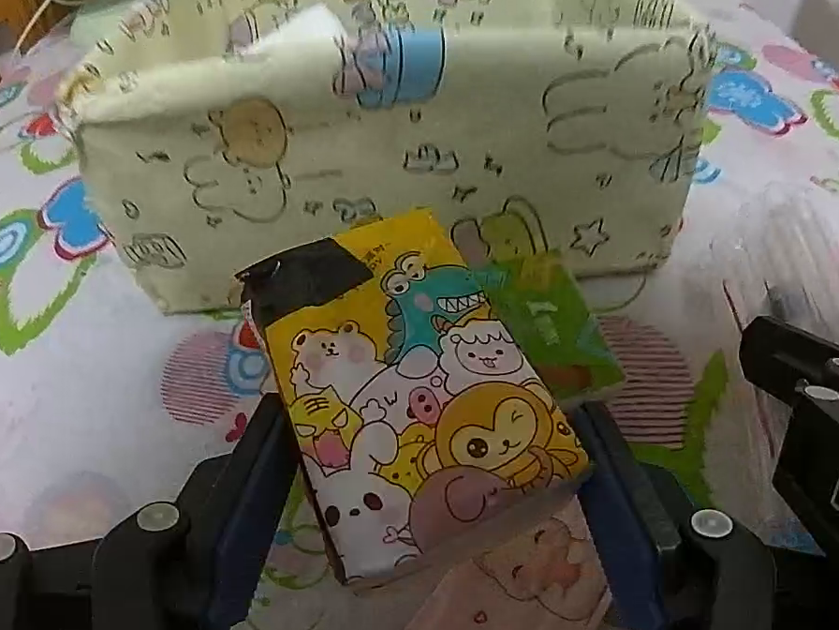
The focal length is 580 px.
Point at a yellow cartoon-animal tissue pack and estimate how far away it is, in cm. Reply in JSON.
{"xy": [436, 446], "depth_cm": 9.8}
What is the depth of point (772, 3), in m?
0.678
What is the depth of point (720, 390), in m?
0.172
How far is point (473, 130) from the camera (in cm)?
15.6
